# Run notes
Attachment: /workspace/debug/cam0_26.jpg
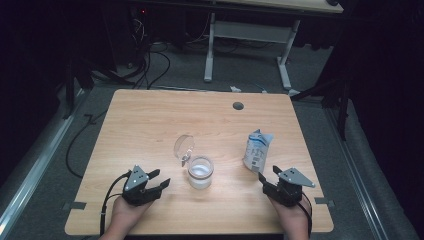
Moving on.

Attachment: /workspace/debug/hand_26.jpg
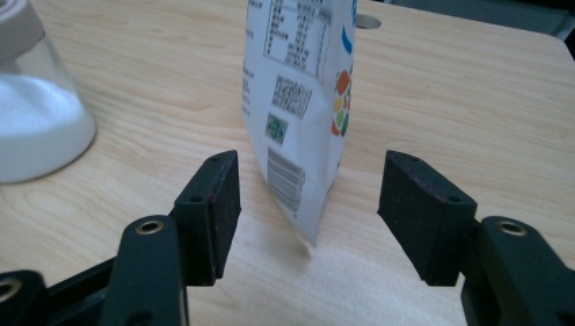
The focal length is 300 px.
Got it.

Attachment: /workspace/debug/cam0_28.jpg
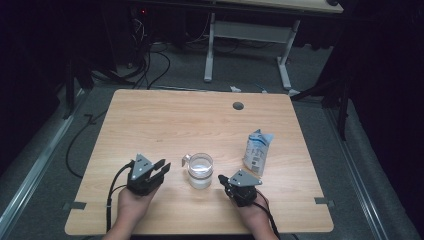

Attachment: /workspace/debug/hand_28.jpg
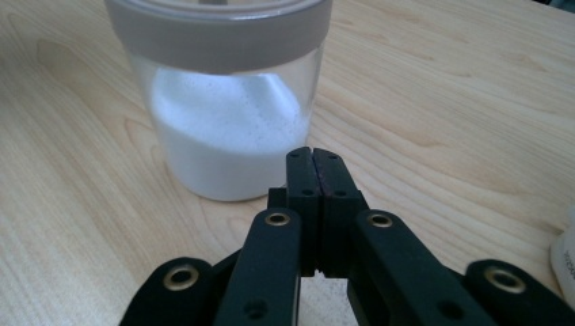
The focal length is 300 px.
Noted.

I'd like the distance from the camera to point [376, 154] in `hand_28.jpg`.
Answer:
179mm
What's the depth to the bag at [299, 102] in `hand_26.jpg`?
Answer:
136mm
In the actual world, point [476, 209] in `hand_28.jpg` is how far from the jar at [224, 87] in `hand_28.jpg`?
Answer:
147mm
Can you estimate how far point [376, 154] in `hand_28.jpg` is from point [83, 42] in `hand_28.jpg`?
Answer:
240mm
